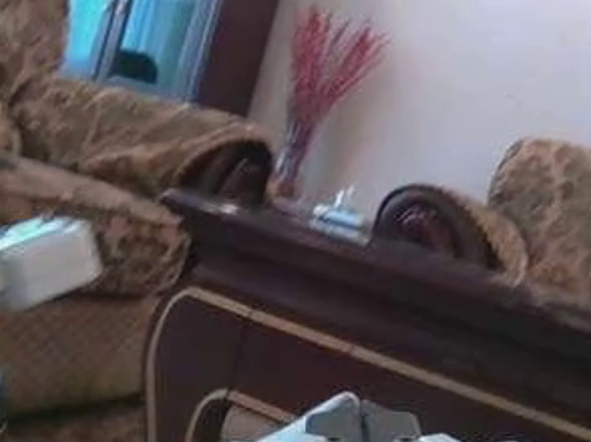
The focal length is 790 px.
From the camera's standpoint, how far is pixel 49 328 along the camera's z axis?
1376mm

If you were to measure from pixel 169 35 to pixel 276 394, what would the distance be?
258.4cm

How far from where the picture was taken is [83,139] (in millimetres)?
1789

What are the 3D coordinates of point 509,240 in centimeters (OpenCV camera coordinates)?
(62.6, 5.6, 229.4)

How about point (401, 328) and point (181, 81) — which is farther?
point (181, 81)

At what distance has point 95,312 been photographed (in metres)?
1.477

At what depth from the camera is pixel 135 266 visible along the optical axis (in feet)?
4.707

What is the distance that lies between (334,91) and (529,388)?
2.477 metres

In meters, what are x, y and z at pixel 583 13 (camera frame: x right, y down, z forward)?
(1.045, -0.755, 2.842)

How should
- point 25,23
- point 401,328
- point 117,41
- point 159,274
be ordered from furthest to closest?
point 117,41 → point 25,23 → point 159,274 → point 401,328

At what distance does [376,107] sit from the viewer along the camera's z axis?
3.135 metres

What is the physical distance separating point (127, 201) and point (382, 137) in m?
1.833

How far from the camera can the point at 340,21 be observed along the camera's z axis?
3.251 meters

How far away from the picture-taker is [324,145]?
3.206 metres

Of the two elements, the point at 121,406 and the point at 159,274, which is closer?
the point at 159,274

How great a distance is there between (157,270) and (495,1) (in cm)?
203.0

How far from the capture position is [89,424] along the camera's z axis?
153.6 cm

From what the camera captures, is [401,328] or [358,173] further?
[358,173]

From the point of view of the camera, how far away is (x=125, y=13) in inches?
128.95

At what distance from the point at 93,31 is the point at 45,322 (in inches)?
88.41

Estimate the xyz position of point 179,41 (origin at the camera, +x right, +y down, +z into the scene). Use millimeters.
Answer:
(-459, -715, 3174)

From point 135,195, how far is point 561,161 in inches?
59.87

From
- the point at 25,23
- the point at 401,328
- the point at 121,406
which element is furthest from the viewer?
the point at 25,23
